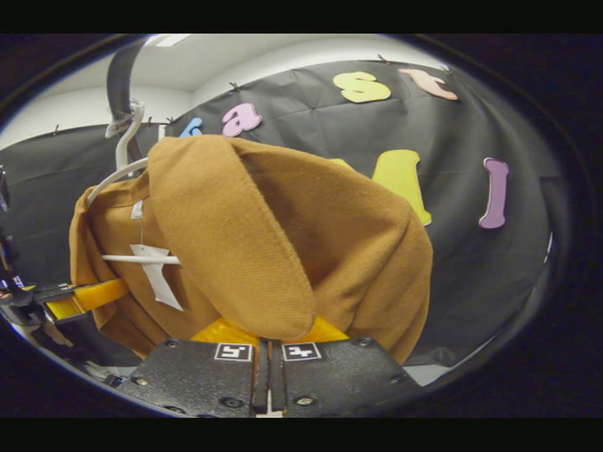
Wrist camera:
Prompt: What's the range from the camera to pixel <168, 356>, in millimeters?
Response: 43 millimeters

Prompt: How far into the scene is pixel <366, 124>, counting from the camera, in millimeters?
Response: 476 millimeters

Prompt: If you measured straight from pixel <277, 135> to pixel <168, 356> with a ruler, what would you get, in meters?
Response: 0.723 meters

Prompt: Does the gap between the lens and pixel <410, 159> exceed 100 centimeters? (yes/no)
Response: No

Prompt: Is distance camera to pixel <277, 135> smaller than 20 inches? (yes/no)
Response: No

